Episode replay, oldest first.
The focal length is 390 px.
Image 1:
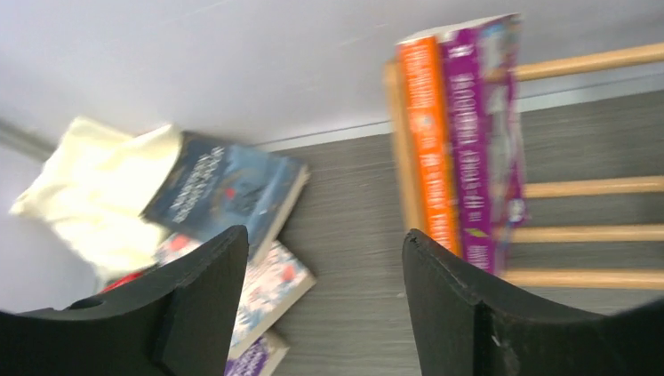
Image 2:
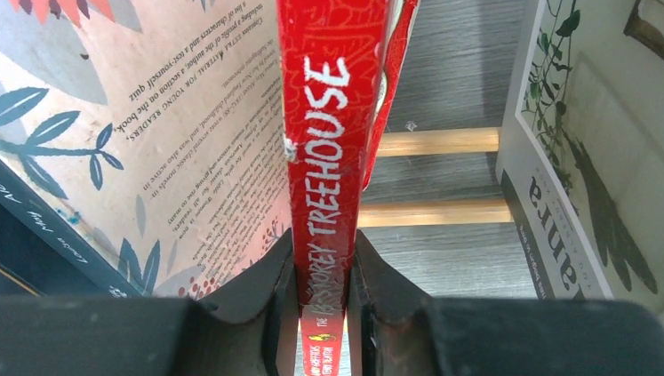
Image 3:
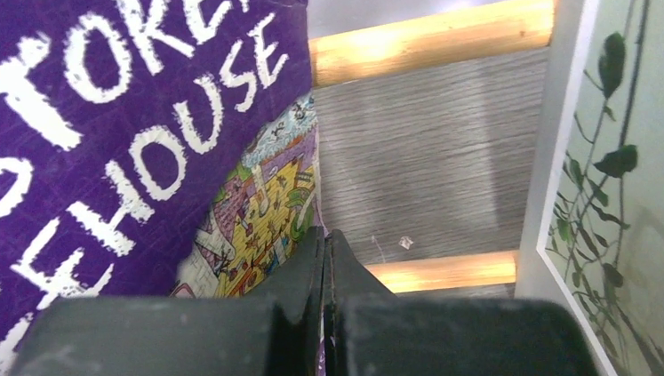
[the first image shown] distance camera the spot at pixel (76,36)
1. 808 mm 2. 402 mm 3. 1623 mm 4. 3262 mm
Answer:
2
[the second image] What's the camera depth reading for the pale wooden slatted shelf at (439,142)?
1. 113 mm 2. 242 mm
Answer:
2
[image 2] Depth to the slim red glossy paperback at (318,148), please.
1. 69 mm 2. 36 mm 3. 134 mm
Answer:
1
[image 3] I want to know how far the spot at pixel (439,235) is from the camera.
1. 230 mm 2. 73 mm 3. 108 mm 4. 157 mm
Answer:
1
